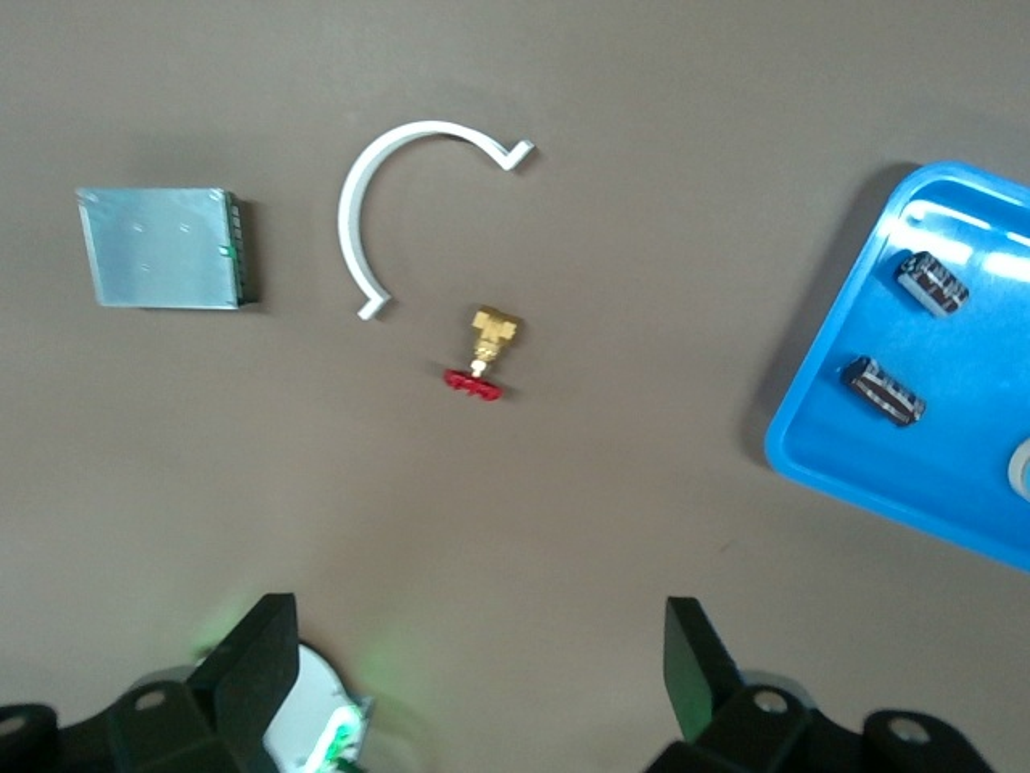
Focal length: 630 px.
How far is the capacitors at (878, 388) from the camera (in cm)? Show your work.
Physical size ≈ 7.0 cm
Opposite edges: (849, 364), (917, 421)
Size in the image = √((917 − 849)² + (421 − 364)²) = 89 px
Distance = focal length × physical size / size in the image = 630 × 7.0 / 89 = 49.6 cm
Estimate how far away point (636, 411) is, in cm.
54.9
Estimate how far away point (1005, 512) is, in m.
0.53
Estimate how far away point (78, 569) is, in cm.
67.4
